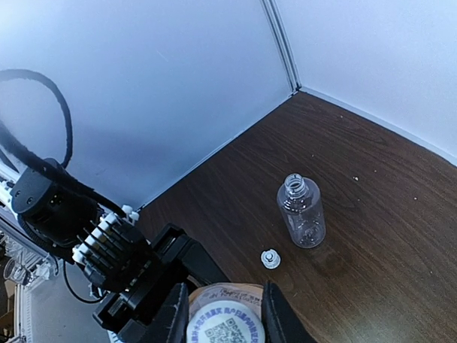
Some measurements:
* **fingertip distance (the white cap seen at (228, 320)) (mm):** 19
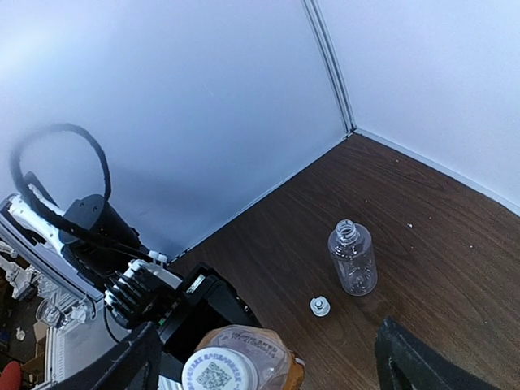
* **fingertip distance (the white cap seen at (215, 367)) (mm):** 29
